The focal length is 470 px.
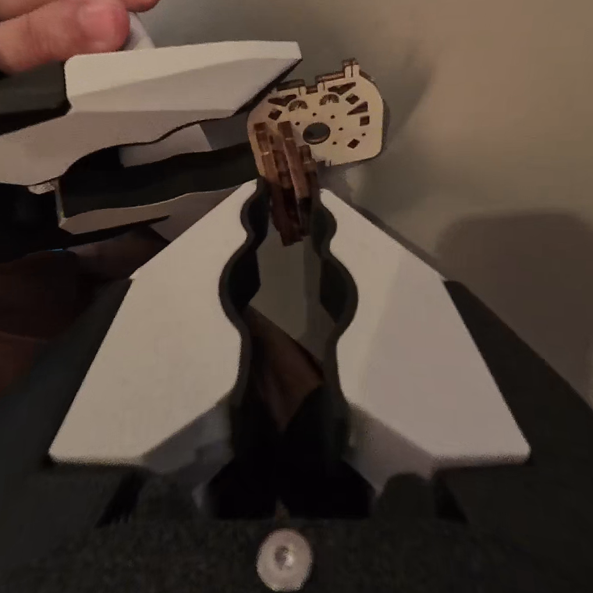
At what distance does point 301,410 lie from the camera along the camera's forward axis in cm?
23.0

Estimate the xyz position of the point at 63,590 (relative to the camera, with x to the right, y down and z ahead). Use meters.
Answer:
(-0.023, 0.029, 0.052)

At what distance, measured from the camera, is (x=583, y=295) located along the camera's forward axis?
140mm

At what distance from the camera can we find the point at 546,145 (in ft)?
0.43

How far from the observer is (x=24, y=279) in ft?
0.96

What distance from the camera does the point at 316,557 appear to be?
5.5 cm

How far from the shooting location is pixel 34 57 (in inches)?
4.63

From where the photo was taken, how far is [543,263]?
0.14m

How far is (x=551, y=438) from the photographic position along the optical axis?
0.07 m

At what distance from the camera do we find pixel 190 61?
0.389 ft
